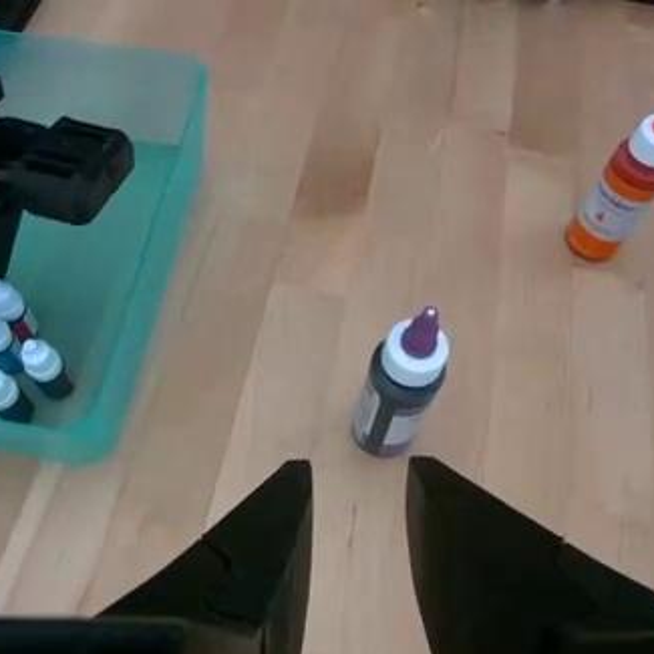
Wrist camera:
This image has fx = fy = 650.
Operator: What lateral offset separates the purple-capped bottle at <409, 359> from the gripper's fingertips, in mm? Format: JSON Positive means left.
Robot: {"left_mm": -35}
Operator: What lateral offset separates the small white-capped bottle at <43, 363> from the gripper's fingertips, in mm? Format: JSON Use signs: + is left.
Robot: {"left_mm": 143}
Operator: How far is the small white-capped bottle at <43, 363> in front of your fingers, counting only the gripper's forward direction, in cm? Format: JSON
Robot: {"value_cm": 21.6}
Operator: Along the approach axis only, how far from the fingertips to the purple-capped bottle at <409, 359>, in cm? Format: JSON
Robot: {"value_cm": 16.7}
